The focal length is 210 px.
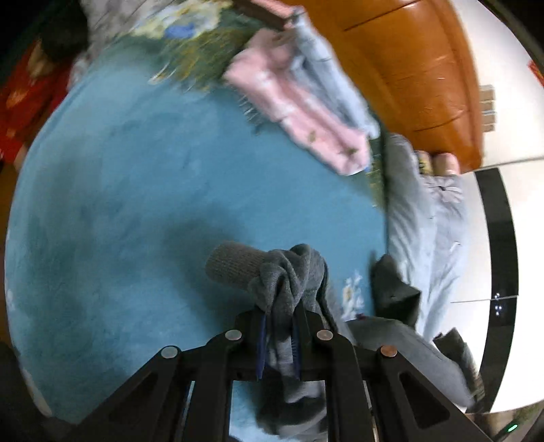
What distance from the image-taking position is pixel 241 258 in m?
0.13

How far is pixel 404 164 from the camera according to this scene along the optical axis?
0.57 m

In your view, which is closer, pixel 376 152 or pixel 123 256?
pixel 123 256

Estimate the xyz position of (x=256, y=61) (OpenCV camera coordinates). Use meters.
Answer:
(-0.024, -0.245, 0.217)

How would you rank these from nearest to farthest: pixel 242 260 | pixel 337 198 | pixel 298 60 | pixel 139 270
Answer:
pixel 242 260 < pixel 139 270 < pixel 298 60 < pixel 337 198

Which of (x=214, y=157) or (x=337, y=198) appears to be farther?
(x=337, y=198)

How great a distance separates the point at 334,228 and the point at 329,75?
0.26 meters

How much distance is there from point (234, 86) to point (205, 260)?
24.5cm

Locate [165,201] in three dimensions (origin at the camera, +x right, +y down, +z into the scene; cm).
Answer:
(-10.1, -3.2, 17.3)

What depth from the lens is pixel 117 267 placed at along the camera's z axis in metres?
0.14

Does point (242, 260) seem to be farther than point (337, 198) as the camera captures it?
No

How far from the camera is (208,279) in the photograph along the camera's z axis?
0.19 metres

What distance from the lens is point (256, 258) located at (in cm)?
12.4

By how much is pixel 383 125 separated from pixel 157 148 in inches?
38.22

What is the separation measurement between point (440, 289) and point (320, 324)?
1.08 metres

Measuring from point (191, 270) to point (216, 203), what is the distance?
0.07 meters

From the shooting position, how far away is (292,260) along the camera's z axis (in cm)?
11.6

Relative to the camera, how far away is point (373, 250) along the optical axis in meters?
0.47

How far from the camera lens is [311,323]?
0.280 feet

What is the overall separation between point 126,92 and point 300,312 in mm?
266

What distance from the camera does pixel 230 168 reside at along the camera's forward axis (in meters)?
0.23

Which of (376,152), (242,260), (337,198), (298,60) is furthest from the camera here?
(376,152)

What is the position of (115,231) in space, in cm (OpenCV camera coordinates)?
(-13.3, -0.4, 13.9)
